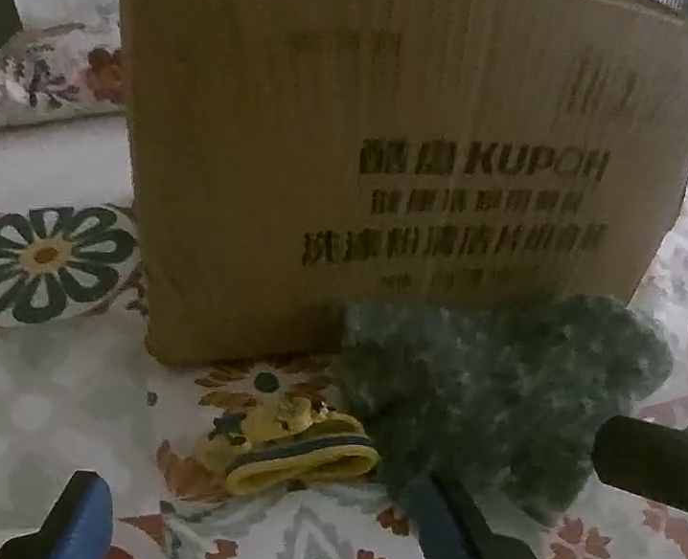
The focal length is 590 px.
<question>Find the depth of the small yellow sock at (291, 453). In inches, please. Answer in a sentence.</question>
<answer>The small yellow sock at (291, 453) sits 7.0 in from the camera.</answer>
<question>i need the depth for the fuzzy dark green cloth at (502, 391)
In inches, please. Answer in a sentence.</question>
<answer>From the viewpoint of this photo, the fuzzy dark green cloth at (502, 391) is 7.5 in away.</answer>
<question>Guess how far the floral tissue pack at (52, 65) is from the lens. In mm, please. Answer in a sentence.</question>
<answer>The floral tissue pack at (52, 65) appears at a camera distance of 355 mm.</answer>
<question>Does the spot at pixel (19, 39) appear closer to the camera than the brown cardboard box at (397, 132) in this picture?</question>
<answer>No</answer>
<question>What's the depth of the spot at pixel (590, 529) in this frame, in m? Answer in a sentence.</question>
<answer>From where the picture was taken, the spot at pixel (590, 529) is about 0.192 m away.</answer>
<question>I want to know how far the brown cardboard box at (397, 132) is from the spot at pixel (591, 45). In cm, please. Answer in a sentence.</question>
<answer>Going straight from the brown cardboard box at (397, 132) to the spot at pixel (591, 45) covers 7.6 cm.</answer>
